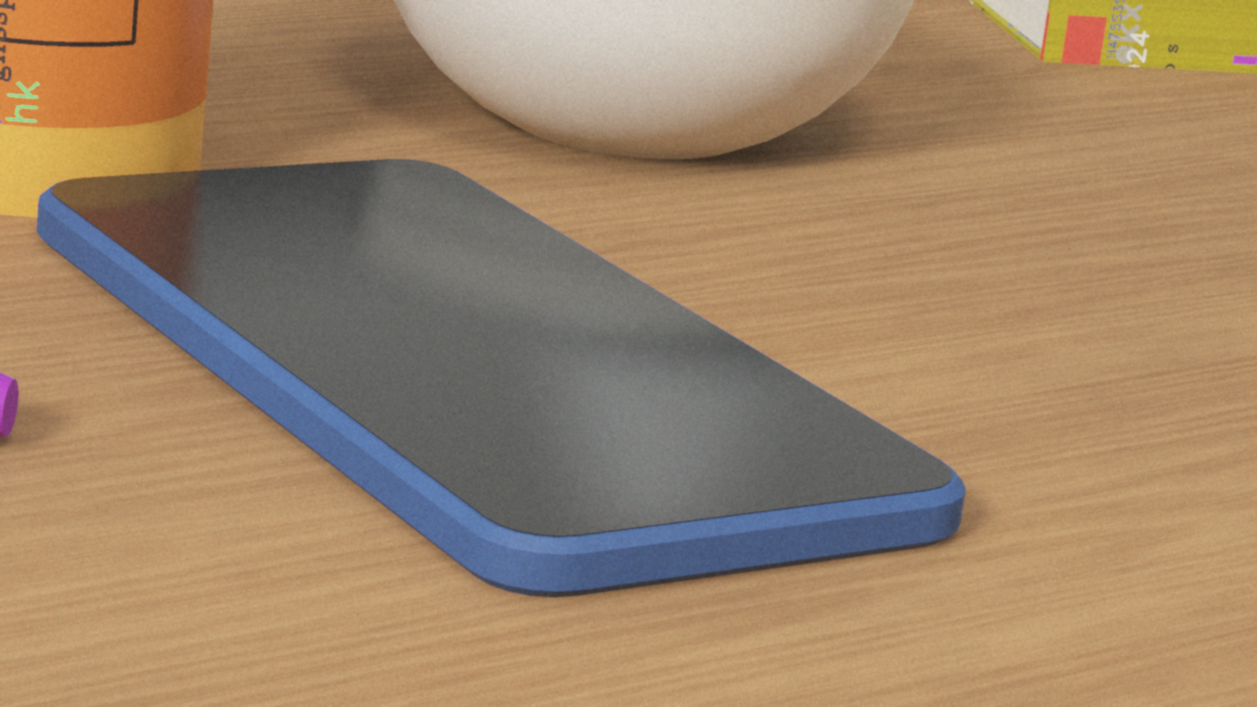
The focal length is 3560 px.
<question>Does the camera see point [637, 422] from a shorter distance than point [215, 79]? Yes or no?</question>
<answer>Yes</answer>
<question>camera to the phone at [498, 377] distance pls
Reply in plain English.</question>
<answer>The depth is 497 mm.</answer>
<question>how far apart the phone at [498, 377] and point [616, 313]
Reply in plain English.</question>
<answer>It comes to 38 mm.</answer>
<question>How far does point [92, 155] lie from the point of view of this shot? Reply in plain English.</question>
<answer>The depth is 569 mm.</answer>
